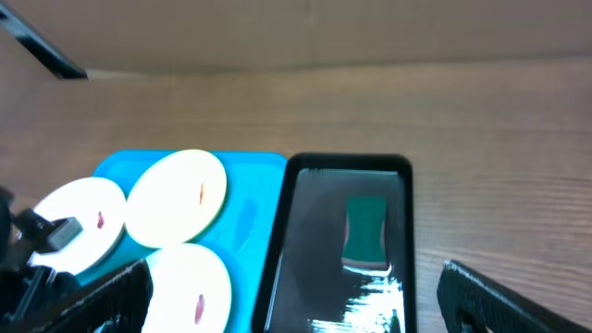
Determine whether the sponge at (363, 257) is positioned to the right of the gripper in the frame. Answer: yes
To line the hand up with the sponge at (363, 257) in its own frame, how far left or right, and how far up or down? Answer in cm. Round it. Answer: right 9 cm, down 19 cm
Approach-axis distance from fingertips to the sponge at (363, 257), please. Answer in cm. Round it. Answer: roughly 22 cm
